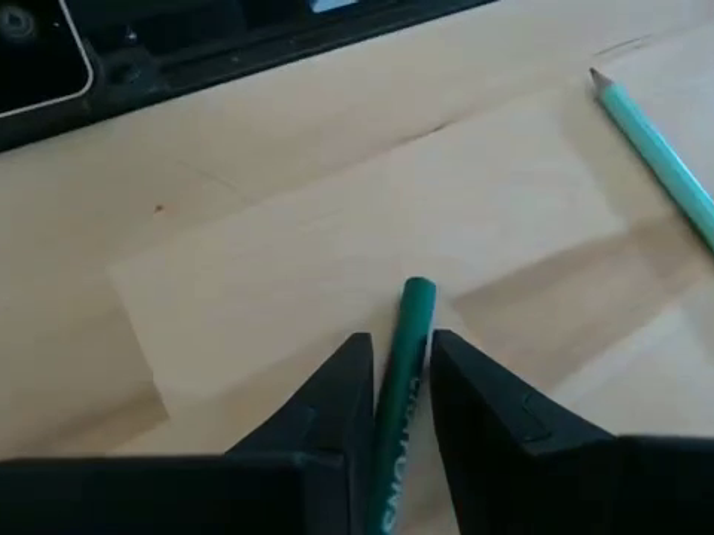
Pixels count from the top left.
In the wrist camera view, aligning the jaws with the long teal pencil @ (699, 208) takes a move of 9.2 cm right and 2.3 cm up.
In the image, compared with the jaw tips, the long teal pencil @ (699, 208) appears higher.
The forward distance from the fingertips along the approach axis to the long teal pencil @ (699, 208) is 4.1 cm.
